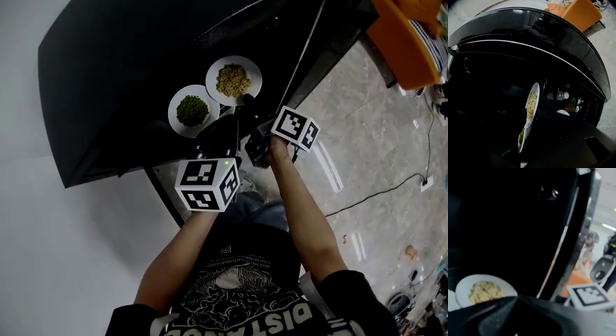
From the camera, how far is the point at (580, 241) in meters?
Answer: 0.223 m.
From the camera, how far is the point at (575, 272) in meters?
Answer: 1.179 m.
From the camera, how far is the point at (449, 212) in meters?
Answer: 0.233 m.
From the camera, how far is the point at (585, 238) in meters?
Answer: 0.230 m.
From the camera, how far is the point at (569, 260) in meters?
Answer: 0.226 m.
From the camera, how far is the point at (478, 279) in meters?
Answer: 0.242 m.
depth of the point at (455, 280)
(in meters)
Answer: 0.326 m.
